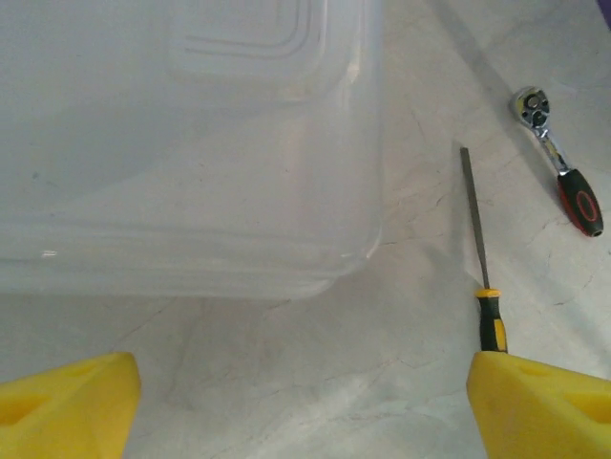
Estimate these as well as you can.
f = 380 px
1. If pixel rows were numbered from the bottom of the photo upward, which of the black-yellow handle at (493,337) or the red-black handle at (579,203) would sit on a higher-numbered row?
The red-black handle.
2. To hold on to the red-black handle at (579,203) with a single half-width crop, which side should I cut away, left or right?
Left.
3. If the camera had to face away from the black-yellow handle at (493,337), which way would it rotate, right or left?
Left.
